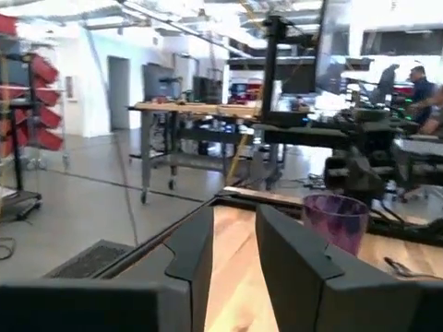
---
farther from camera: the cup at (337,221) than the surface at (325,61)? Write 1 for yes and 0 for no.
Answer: 0
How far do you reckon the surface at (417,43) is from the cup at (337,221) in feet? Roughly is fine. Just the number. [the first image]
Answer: 19
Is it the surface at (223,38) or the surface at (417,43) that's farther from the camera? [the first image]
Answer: surface at (223,38)
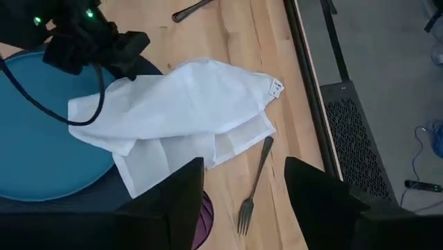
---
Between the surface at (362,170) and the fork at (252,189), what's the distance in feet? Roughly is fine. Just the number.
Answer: 2
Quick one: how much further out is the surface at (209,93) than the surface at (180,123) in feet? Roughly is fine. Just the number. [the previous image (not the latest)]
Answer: 4
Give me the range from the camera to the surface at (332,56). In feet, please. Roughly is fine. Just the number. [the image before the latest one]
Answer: 4
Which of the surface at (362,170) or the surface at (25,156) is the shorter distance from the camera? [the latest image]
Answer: surface at (25,156)
